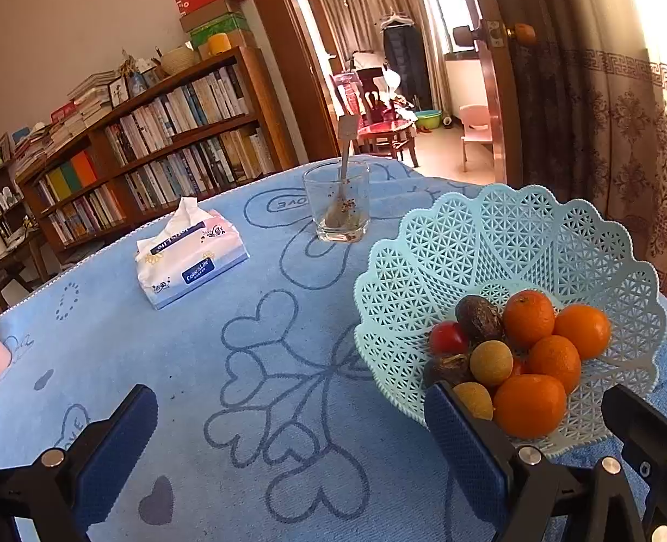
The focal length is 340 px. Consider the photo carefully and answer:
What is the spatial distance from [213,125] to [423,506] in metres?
1.327

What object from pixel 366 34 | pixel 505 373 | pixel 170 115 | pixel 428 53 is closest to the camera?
pixel 505 373

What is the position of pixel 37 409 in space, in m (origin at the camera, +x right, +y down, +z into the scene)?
(-0.315, 0.148, 0.231)

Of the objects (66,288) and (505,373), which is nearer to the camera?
(505,373)

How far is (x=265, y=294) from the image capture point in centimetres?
31.4

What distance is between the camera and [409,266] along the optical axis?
0.839 feet

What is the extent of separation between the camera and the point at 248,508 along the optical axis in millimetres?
156

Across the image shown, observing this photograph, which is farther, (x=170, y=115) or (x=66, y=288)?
(x=170, y=115)

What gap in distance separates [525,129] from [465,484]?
3.435 feet

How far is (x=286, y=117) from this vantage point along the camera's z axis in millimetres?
1297

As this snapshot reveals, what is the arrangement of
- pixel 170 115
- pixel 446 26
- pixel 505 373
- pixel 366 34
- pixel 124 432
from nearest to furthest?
pixel 124 432 → pixel 505 373 → pixel 170 115 → pixel 446 26 → pixel 366 34

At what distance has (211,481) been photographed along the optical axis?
0.172 m

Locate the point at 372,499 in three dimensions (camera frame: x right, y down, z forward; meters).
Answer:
(0.025, 0.123, 0.151)

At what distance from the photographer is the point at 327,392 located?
0.710ft

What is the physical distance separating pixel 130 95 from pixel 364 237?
4.411 feet

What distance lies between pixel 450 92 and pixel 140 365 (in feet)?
15.265

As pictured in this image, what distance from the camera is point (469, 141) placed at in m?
2.467

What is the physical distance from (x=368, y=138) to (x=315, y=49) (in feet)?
4.953

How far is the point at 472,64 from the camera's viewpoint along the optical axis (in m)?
2.931

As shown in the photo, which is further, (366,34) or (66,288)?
(366,34)

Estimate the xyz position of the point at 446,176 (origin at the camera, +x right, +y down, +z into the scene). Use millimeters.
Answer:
(928, -766, 2532)

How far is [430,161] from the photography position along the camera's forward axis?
9.453 ft

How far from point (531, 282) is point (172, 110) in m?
1.387
